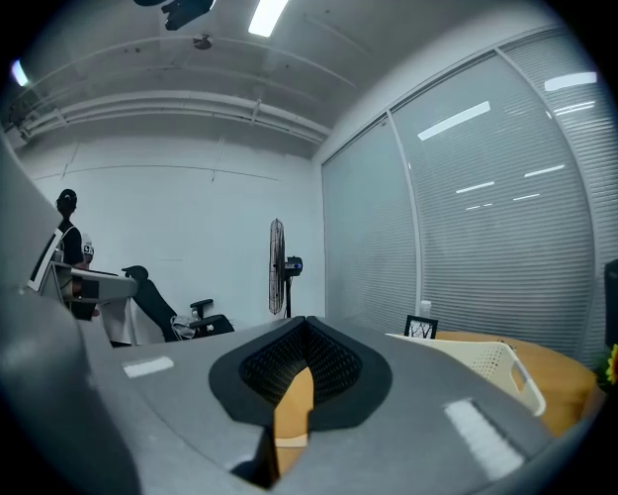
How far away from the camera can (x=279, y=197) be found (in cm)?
176.0

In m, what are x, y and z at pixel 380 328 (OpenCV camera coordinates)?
(0.564, 0.641, 1.045)

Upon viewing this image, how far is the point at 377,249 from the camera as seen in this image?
1120 mm

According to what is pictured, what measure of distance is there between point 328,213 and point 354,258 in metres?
0.637

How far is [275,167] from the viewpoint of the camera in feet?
5.808

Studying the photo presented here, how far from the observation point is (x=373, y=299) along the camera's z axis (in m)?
1.127

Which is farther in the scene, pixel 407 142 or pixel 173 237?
pixel 173 237

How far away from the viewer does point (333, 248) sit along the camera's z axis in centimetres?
159.5

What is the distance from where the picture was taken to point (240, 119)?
1.259m

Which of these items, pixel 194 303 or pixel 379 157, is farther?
pixel 194 303

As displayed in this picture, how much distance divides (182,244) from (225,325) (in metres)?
0.903

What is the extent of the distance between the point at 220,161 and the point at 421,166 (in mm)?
1958

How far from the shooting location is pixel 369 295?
3.823 ft

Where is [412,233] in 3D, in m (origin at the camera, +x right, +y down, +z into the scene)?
(0.683, -0.092, 0.870)

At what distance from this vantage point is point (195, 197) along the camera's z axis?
4.316ft

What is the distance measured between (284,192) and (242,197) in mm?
513

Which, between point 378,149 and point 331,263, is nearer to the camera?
point 378,149

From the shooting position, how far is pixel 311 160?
1989mm

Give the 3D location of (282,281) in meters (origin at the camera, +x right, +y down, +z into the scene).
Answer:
(-0.206, 0.264, 1.131)

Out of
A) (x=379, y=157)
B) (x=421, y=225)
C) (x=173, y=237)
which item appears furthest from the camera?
(x=173, y=237)

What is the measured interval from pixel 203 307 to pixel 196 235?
0.740 metres

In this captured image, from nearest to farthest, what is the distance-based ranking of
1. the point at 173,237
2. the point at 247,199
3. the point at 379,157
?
1. the point at 379,157
2. the point at 173,237
3. the point at 247,199

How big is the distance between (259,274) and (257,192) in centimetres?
94.8
